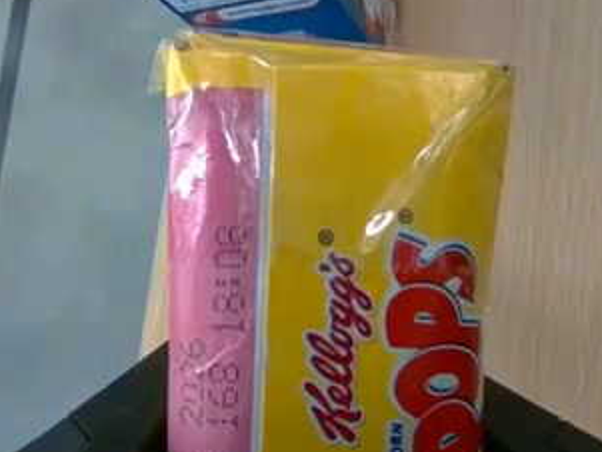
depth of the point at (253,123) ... 0.07 m.
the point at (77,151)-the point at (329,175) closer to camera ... The point at (329,175).
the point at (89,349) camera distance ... 1.50 m.
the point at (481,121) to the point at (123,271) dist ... 1.50 m.
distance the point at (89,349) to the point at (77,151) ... 0.51 m.
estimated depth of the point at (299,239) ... 0.07 m.
